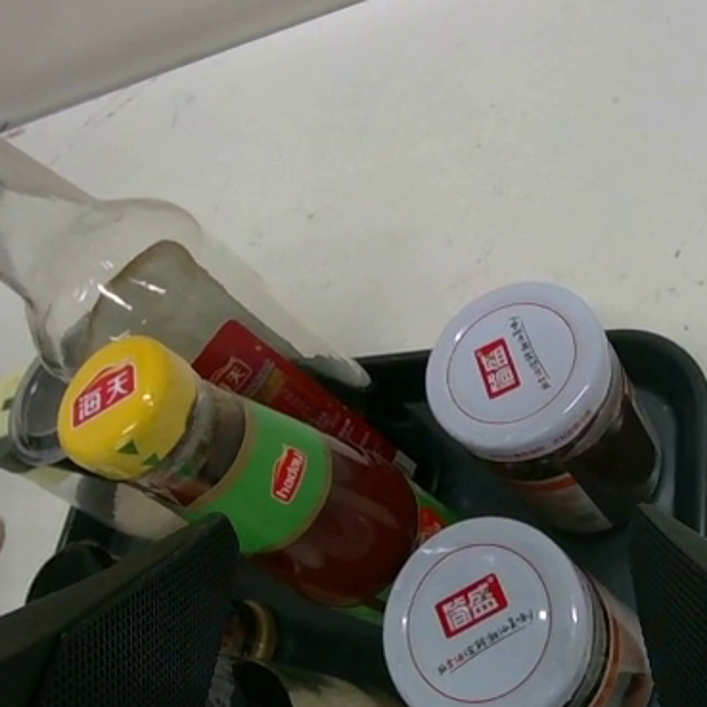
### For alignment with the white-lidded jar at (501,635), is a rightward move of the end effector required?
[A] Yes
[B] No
A

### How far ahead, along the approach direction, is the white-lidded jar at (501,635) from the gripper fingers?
0.009 meters

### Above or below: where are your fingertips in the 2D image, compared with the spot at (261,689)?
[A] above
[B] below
A

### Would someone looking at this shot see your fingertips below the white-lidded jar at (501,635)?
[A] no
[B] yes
A

